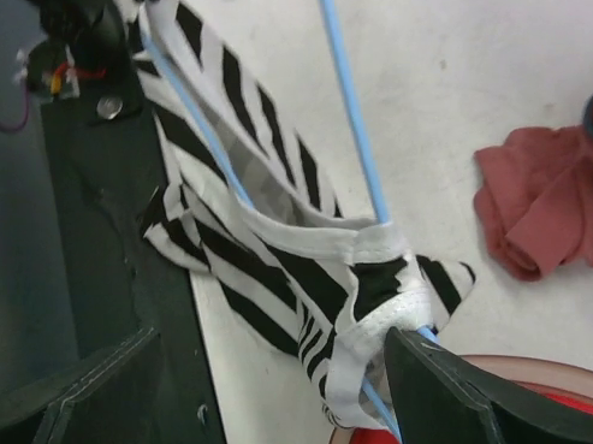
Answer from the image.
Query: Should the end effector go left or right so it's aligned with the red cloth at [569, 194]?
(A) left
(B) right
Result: B
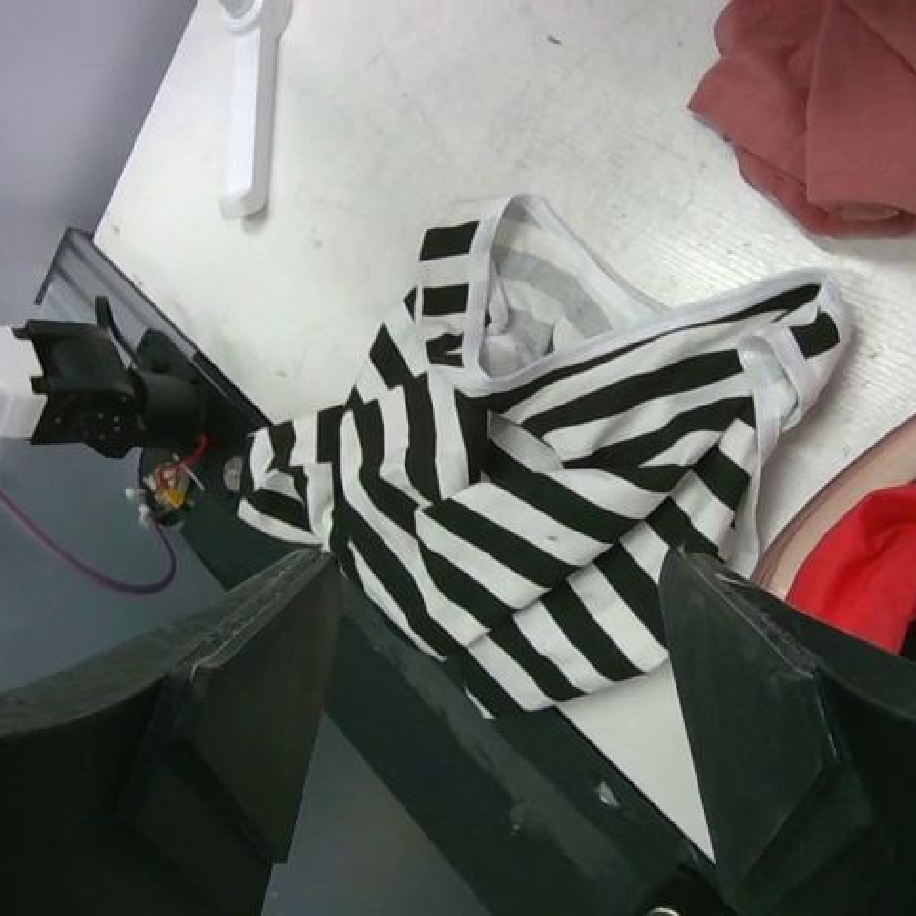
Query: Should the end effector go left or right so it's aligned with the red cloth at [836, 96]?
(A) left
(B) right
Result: B
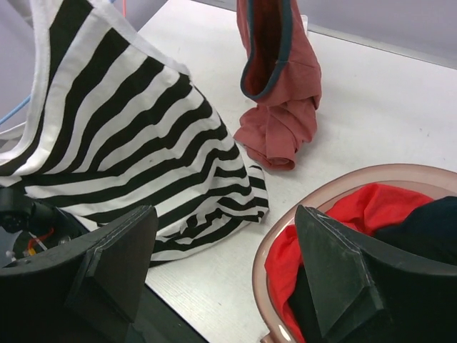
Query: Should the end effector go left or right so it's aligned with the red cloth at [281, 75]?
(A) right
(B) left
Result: A
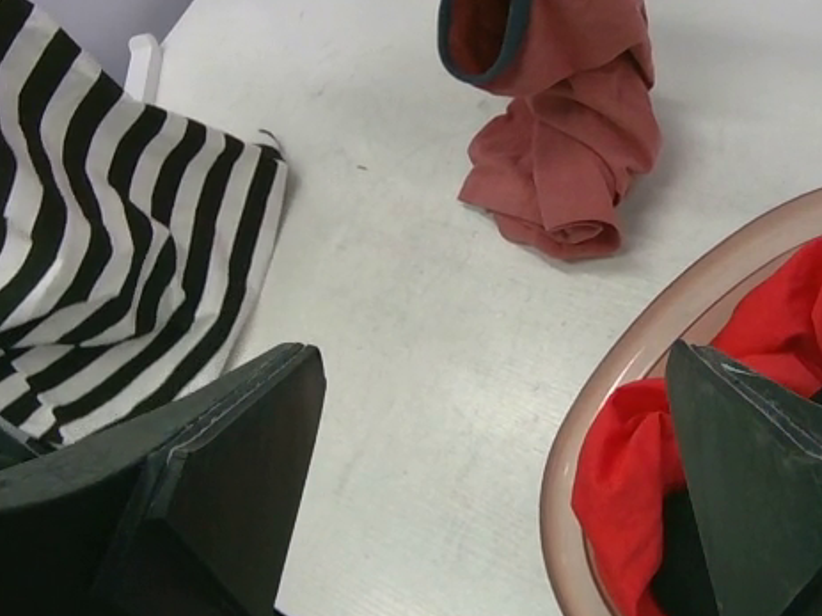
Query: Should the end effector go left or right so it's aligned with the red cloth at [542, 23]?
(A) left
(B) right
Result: B
